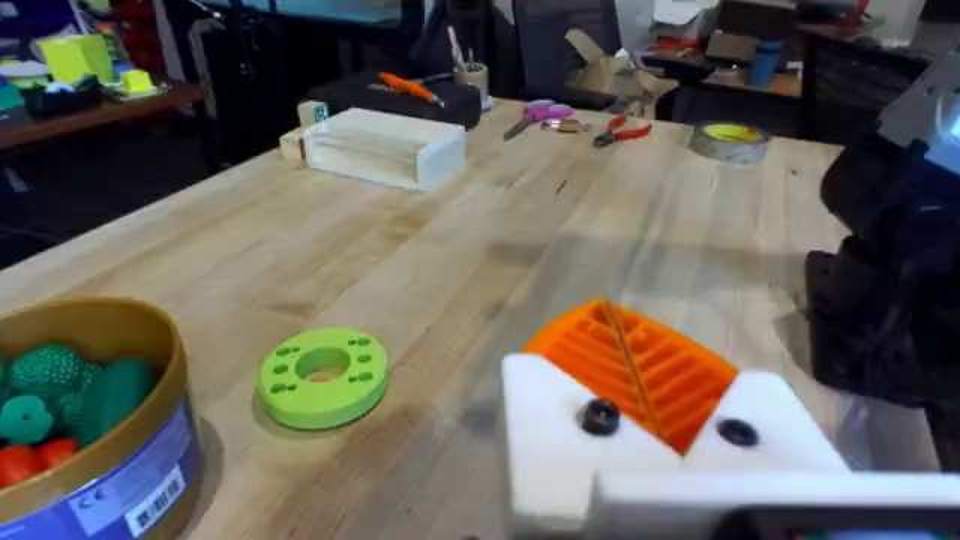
What distance separates the dark screw located at x=602, y=413 from the camera?
1: 11 centimeters 2: 6 centimeters
1
What's the end-to-end length of the pale wooden box located at x=398, y=150?
1: 13 centimeters 2: 21 centimeters
2
Say how far the pale wooden box located at x=398, y=150 is from the screwdriver located at x=398, y=83.
1: 13 centimeters 2: 22 centimeters
2
Which is nearer to us in this shot, the bucket located at x=114, y=495 or the screwdriver located at x=398, y=83?
1: the screwdriver 2: the bucket
2
How long would a straight line from the bucket located at x=114, y=495 to the dark screw located at x=602, y=413 be?
1: 38 centimeters 2: 24 centimeters
2
